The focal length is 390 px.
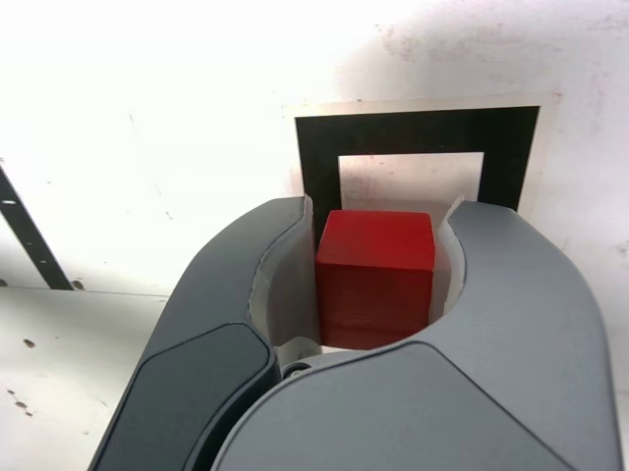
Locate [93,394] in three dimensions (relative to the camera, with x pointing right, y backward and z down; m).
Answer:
(-0.194, -0.338, 0.142)

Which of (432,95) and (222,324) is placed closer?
(222,324)

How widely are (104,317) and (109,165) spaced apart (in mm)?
127

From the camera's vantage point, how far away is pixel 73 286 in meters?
0.258

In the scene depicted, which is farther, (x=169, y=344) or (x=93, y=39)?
(x=93, y=39)

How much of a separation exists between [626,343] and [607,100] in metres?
0.137

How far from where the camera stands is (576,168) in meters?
0.158

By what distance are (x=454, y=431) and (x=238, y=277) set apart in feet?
0.176

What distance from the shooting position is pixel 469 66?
0.144 m

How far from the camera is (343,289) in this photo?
124 millimetres

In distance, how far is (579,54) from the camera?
136 mm

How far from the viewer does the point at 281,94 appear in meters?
0.162

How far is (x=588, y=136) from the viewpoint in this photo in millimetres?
150

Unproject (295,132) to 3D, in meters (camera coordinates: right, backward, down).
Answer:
(-0.007, -0.171, -0.046)

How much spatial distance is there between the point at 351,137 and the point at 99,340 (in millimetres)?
247

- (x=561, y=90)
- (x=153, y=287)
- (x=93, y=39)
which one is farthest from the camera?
(x=153, y=287)

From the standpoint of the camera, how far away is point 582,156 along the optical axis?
0.155 m
